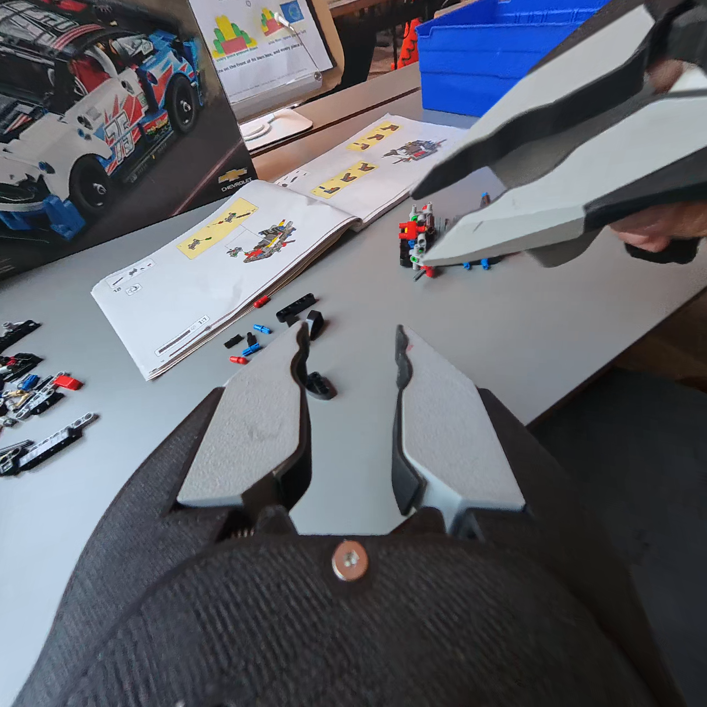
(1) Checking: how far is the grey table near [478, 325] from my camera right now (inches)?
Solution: Approximately 9.2 inches.
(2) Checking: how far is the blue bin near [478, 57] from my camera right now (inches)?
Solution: Approximately 16.3 inches.
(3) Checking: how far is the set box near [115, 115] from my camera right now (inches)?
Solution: Approximately 13.3 inches.
